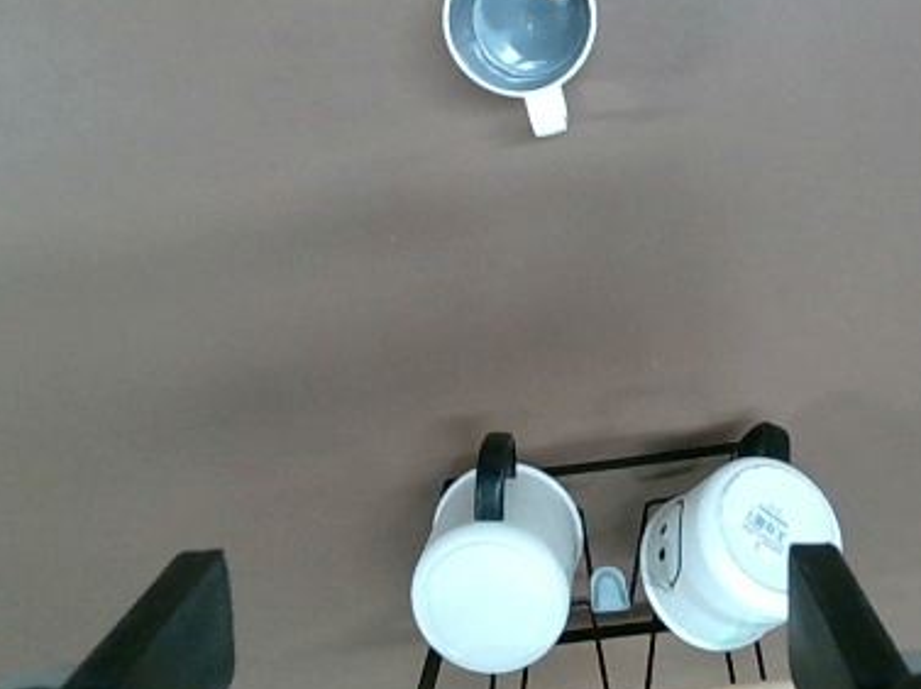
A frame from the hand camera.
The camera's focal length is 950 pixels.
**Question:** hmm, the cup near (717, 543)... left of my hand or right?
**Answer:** Right

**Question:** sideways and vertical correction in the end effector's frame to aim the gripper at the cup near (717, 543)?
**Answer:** Right: 3.5 inches / down: 5.8 inches

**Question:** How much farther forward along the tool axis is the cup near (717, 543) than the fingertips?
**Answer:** About 12.4 inches

